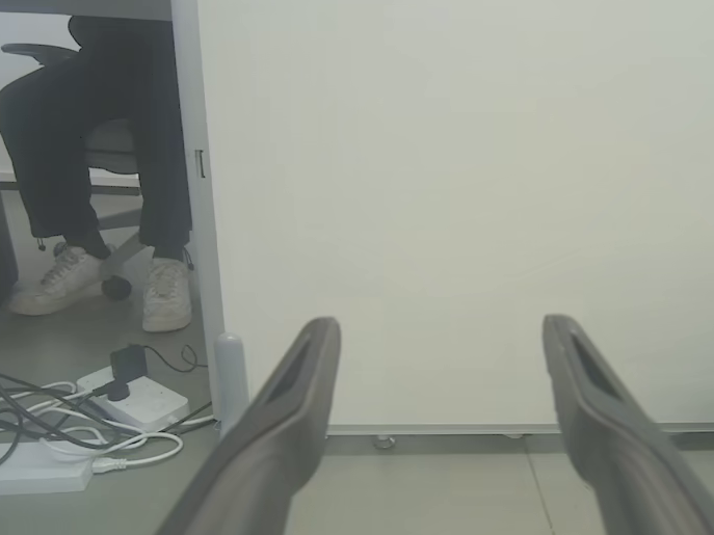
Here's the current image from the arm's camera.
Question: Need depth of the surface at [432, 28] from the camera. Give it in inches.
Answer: 21.8 inches

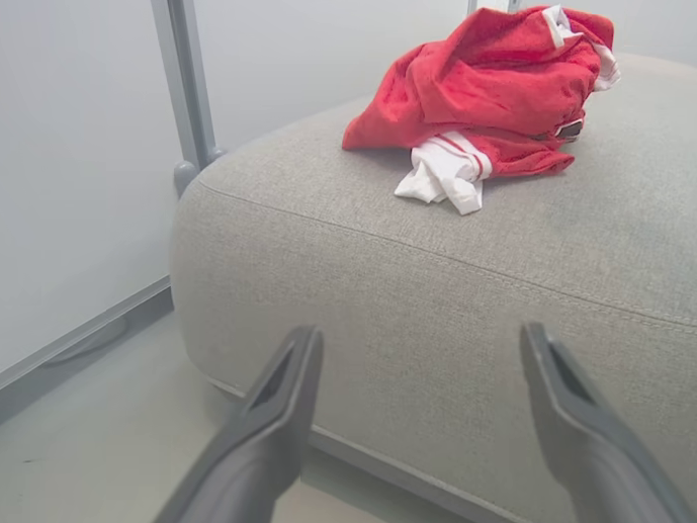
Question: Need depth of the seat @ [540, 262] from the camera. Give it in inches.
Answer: 12.3 inches

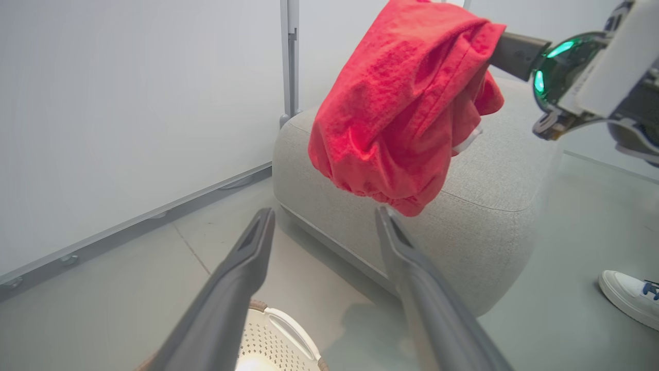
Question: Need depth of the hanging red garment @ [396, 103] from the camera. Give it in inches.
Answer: 5.4 inches

